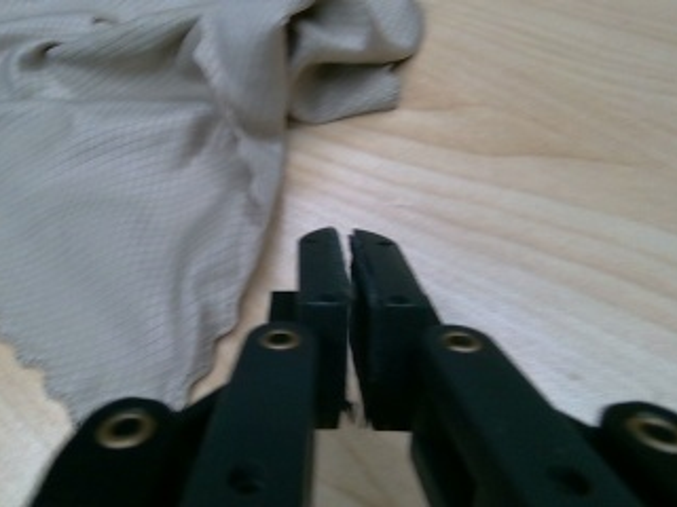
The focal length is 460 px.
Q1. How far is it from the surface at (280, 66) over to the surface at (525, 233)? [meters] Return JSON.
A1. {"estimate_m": 0.096}

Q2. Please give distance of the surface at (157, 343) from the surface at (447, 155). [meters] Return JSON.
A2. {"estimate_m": 0.114}

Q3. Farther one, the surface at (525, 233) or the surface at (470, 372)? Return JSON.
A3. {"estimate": "surface at (525, 233)"}

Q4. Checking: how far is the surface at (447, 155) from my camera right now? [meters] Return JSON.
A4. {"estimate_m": 0.165}

